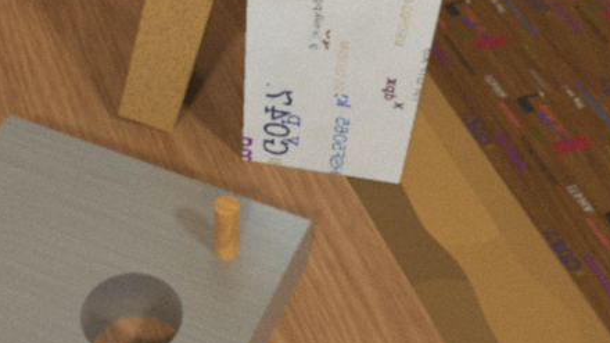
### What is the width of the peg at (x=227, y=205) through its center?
0.008 meters.

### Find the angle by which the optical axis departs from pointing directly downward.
43°.

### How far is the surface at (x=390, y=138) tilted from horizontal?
90°.

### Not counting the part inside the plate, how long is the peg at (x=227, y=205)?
0.023 meters.

